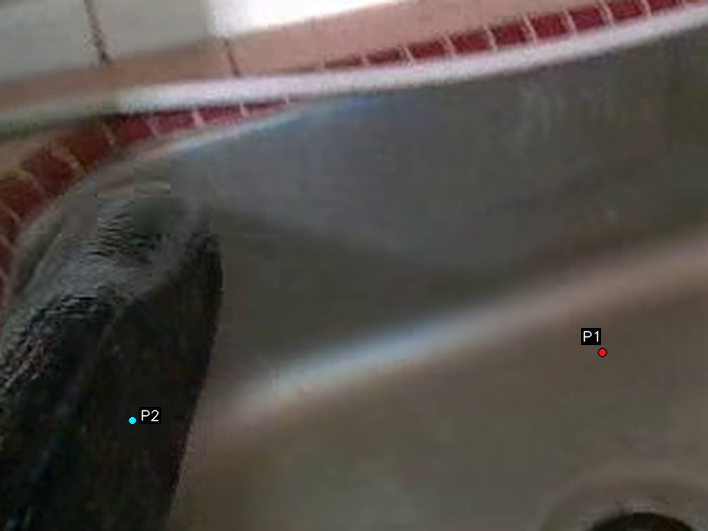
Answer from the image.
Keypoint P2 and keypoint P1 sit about 38 cm from each other.
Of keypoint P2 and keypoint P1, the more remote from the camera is keypoint P1.
